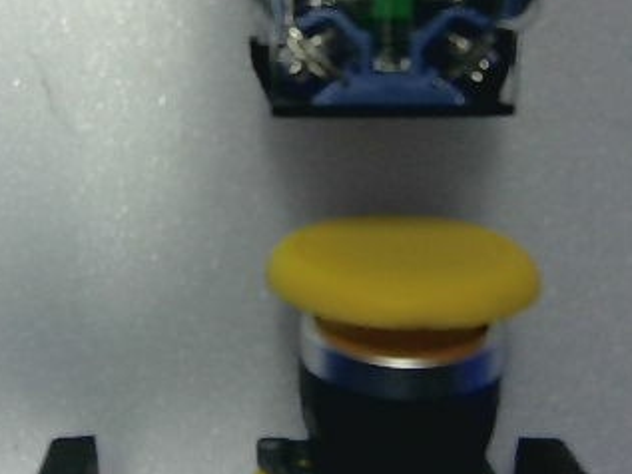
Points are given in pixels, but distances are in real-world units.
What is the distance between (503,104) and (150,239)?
0.205 feet

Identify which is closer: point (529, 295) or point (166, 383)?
point (529, 295)

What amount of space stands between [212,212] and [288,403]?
3.6 cm

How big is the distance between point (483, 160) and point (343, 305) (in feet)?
0.13

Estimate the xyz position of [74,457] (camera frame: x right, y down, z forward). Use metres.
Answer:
(-0.037, 0.034, 0.144)

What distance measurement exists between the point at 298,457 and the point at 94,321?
40 millimetres

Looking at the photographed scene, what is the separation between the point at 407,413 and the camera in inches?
5.18

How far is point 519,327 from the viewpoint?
0.532ft

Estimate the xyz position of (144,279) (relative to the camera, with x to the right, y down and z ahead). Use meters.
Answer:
(-0.029, 0.007, 0.155)

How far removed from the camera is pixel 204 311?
0.517 feet

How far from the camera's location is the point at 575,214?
15.7 cm

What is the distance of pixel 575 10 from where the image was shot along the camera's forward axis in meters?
0.15

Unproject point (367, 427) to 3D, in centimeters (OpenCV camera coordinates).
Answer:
(0.7, 2.6, 13.3)

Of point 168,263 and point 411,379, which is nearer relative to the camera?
point 411,379

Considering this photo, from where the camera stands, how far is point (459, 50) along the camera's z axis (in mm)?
124

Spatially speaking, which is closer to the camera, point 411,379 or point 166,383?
point 411,379

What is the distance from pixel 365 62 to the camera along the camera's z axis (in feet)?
0.40

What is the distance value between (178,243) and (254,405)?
1.23 inches

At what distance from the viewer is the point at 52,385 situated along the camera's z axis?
158 mm

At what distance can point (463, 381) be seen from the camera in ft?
0.43

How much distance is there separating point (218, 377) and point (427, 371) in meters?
0.04
